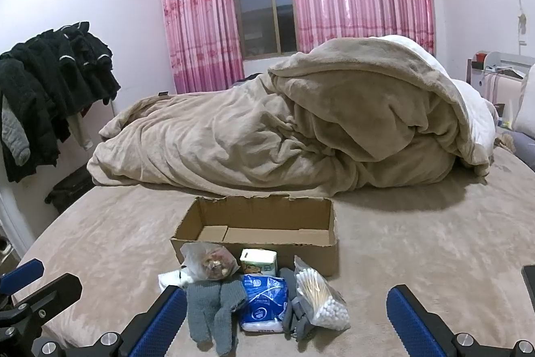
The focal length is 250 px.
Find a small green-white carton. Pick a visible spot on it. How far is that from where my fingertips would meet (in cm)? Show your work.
Where the fingertips would meet: at (288, 284), depth: about 12.9 cm
Small green-white carton: at (259, 261), depth: about 32.8 cm
Ahead = object depth - fingertip depth = 32.8 - 12.9 = 19.9 cm
Right of the fingertips: about -3.7 cm
Down from the fingertips: about 2.6 cm
Total distance = sqrt(ahead^2 + right^2 + down^2) = sqrt(19.9^2 + (-3.7)^2 + 2.6^2) = 20.4 cm
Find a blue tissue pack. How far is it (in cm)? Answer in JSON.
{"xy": [264, 302], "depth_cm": 30.6}
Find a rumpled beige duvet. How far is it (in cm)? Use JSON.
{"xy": [290, 132], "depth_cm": 55.8}
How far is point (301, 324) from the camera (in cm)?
27.9
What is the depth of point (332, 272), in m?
0.37
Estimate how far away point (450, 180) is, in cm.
59.7
